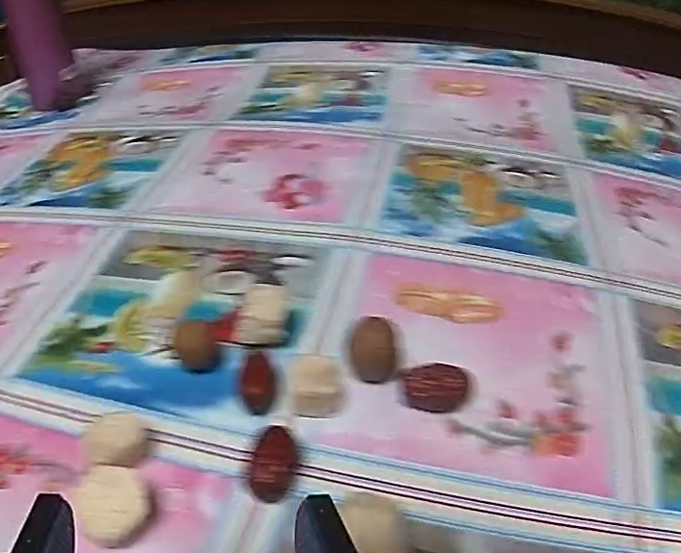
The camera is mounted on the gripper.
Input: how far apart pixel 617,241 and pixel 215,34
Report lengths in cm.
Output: Straight line: 116.9 cm.
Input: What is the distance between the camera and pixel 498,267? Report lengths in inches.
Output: I'd estimate 12.3 in.
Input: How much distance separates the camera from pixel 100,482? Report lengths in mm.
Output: Depth: 183 mm.
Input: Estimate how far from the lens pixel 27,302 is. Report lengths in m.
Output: Approximately 0.291 m.
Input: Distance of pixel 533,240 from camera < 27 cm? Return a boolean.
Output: False
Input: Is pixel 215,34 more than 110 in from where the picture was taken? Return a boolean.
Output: False
